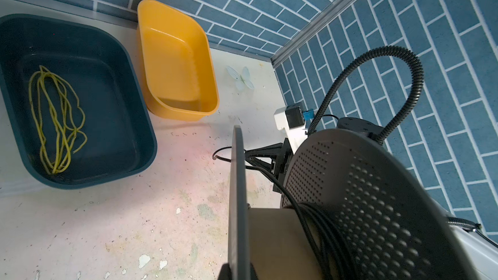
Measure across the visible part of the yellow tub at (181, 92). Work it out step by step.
True size ≈ 15.7 cm
Opposite edges: (143, 62), (210, 56)
Apparent size = √((210 − 143)² + (62 − 56)²) = 67 px
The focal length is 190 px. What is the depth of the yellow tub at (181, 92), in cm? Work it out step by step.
Distance from the camera = focal length × true size ÷ apparent size = 190 × 15.7 ÷ 67 = 44.5 cm
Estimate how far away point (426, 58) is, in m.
0.52
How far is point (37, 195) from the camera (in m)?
0.28
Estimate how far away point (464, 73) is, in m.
0.48
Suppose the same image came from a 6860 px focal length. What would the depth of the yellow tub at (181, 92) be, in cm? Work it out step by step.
Distance from the camera = focal length × true size ÷ apparent size = 6860 × 15.7 ÷ 67 = 1607.5 cm
